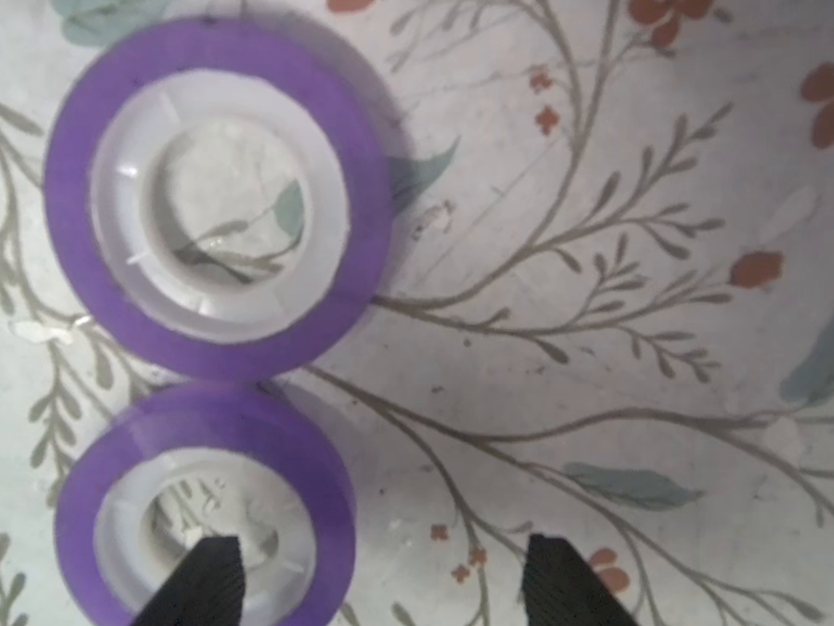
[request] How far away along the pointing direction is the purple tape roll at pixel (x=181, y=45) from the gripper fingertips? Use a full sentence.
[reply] The forward offset of the purple tape roll at pixel (x=181, y=45) from the gripper's fingertips along the approach axis is 2.1 centimetres.
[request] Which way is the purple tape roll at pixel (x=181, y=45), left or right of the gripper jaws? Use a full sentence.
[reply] To reach the purple tape roll at pixel (x=181, y=45), the hand has to go left.
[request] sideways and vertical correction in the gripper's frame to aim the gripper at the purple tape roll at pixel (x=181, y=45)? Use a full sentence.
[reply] The in-plane displacement from the gripper axis to the purple tape roll at pixel (x=181, y=45) amounts to 3.0 centimetres to the left and 7.9 centimetres up.
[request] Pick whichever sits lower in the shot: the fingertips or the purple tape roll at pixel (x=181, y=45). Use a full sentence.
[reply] In the shot, the fingertips appear lower than the purple tape roll at pixel (x=181, y=45).
